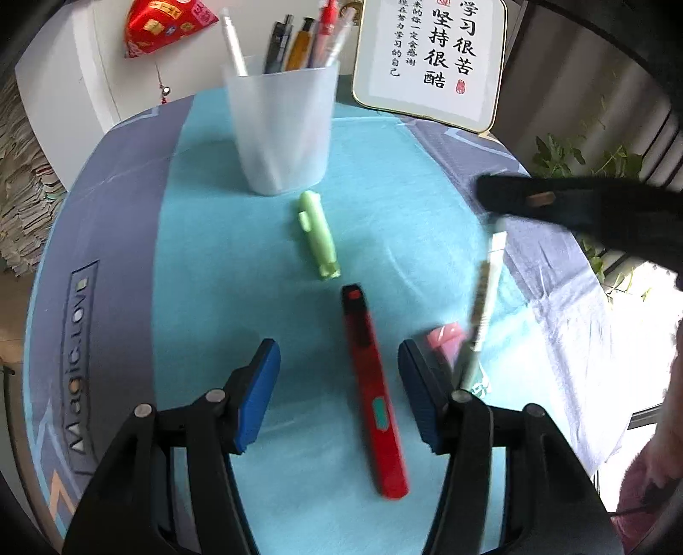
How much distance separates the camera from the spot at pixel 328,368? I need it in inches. 5.1
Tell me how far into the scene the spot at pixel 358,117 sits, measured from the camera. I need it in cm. 25.4
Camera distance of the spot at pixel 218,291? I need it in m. 0.144
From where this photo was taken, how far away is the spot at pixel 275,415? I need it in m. 0.115
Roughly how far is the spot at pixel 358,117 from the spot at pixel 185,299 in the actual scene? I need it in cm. 25.2
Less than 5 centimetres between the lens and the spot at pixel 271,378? no
